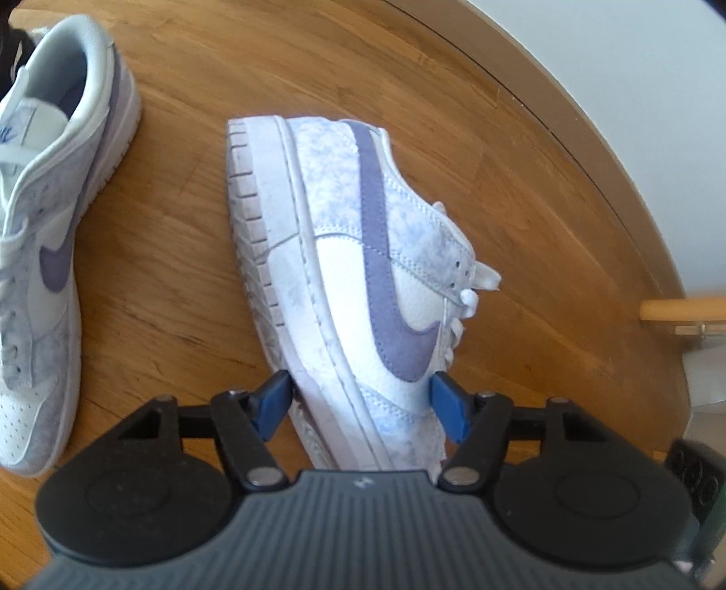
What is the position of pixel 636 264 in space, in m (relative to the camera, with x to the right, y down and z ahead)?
(0.465, -0.059, 0.438)

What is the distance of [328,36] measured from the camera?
0.22 metres

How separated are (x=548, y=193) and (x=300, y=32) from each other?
0.30m

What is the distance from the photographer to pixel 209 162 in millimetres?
178

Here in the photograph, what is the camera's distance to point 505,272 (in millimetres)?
283

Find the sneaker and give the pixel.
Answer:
[363,281]

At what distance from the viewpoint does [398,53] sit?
0.25m

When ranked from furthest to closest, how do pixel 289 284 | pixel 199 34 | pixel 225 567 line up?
1. pixel 199 34
2. pixel 289 284
3. pixel 225 567

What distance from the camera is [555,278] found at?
1.044 ft

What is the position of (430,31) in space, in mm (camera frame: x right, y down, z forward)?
(70, -288, 273)

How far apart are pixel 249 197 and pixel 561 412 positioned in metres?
0.13

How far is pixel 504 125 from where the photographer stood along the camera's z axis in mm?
302

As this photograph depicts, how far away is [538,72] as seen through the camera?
0.28 metres

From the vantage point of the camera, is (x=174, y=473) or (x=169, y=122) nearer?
(x=174, y=473)

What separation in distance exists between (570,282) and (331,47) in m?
0.34

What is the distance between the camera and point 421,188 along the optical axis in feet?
0.82

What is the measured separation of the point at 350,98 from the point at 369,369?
20.8 cm

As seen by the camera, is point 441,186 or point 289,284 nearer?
point 289,284
